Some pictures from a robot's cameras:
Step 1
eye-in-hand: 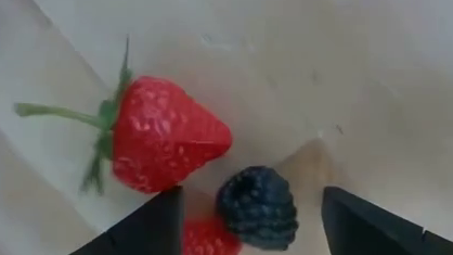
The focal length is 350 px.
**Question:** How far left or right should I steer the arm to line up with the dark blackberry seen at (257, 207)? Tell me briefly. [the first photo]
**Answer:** 2mm to the left, more or less.

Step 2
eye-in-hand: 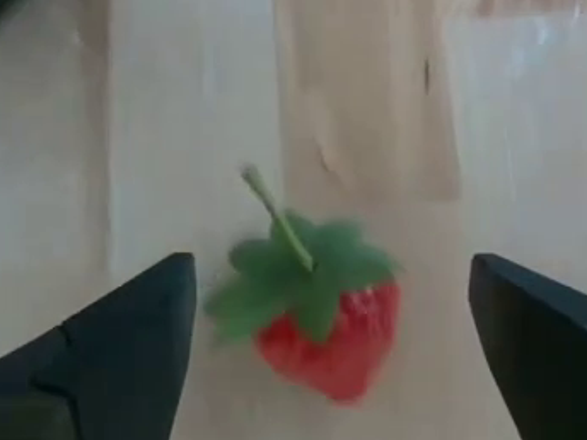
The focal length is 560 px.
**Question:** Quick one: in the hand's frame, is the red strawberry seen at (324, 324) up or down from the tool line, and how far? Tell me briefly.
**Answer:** Approximately 15mm down.

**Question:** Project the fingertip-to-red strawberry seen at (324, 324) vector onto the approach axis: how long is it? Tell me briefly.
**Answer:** Estimated 7mm.

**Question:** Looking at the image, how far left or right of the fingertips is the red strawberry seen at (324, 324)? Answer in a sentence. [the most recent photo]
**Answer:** It's 4mm to the left.

